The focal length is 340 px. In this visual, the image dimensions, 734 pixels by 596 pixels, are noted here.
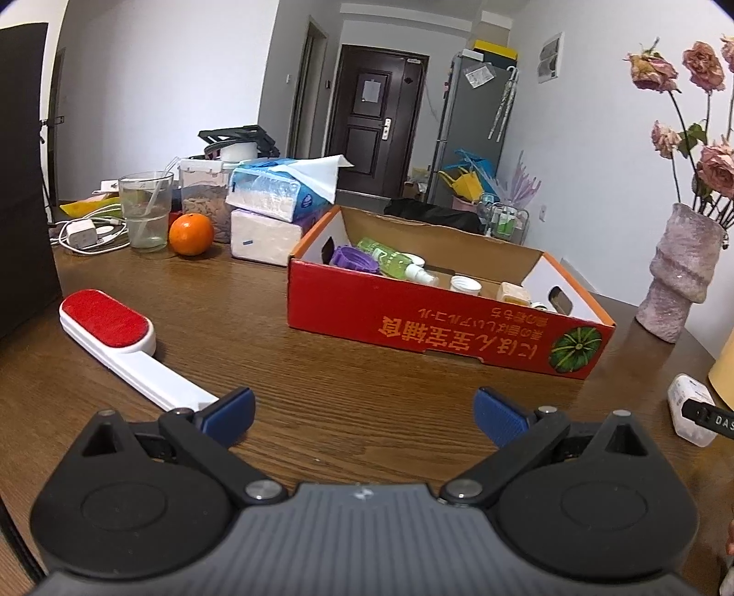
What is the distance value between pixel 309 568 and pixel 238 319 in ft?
1.013

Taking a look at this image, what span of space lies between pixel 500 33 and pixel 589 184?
8.962ft

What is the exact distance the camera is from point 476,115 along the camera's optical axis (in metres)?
2.553

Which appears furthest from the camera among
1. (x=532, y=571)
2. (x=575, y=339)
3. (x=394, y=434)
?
(x=575, y=339)

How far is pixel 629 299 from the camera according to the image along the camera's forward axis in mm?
899

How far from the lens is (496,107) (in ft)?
8.140

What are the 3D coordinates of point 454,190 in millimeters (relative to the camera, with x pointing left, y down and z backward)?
(-720, -934, -2601)

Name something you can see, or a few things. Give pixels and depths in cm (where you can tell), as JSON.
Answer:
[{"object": "green spray bottle", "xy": [397, 264], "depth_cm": 45.5}, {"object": "glass", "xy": [146, 211]}, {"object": "red cardboard box", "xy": [413, 328], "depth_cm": 31.0}]

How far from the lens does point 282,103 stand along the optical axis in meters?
2.725

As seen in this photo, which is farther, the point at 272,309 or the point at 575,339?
the point at 272,309

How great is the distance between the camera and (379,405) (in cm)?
25.7

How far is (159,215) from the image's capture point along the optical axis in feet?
1.364

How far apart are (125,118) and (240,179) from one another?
328.6 centimetres

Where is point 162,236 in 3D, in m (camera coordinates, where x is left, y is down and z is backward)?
(0.299, -0.102, -0.435)

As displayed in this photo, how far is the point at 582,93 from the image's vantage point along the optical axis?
1.246 meters

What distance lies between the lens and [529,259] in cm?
49.5

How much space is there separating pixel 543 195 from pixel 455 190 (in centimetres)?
97.0

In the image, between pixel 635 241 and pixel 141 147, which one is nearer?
pixel 635 241
